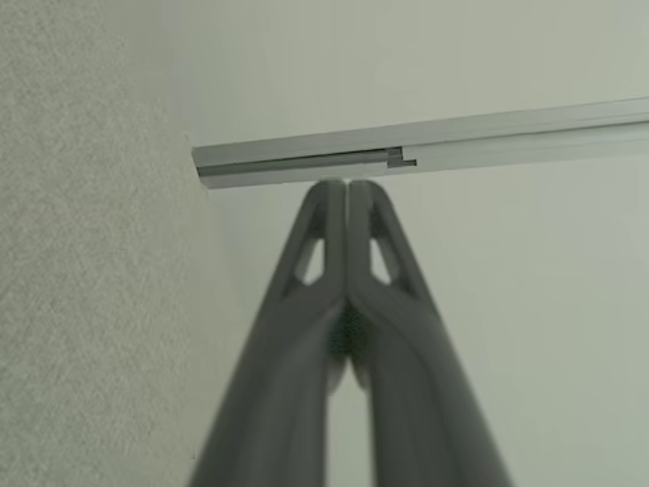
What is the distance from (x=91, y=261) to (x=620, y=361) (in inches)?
31.14

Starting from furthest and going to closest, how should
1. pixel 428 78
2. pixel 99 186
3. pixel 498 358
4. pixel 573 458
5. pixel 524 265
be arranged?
pixel 573 458, pixel 498 358, pixel 524 265, pixel 428 78, pixel 99 186

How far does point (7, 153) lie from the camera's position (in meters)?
0.24

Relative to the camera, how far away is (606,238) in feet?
2.54

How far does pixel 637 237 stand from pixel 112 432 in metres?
0.67

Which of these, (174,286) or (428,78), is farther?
(428,78)

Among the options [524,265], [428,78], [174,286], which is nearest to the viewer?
[174,286]

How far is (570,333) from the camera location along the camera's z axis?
0.86 metres

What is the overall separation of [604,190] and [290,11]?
0.42m

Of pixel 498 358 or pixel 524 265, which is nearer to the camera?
pixel 524 265

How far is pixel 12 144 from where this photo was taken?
243 millimetres

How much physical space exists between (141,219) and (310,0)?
396mm

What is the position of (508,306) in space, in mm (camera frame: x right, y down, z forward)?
(240, 80, 847)

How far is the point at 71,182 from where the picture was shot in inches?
11.04

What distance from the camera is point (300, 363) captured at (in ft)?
0.24

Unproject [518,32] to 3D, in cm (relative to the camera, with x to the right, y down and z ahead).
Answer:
(20.3, -22.1, 64.5)

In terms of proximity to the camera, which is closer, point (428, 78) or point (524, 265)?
point (428, 78)

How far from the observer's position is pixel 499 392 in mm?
931

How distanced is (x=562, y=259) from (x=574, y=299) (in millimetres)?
66

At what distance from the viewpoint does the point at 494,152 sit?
2.370 ft

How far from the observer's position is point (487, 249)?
2.628ft

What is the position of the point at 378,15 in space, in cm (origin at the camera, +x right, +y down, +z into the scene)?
(5.6, -23.8, 64.8)

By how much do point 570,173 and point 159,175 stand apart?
525mm
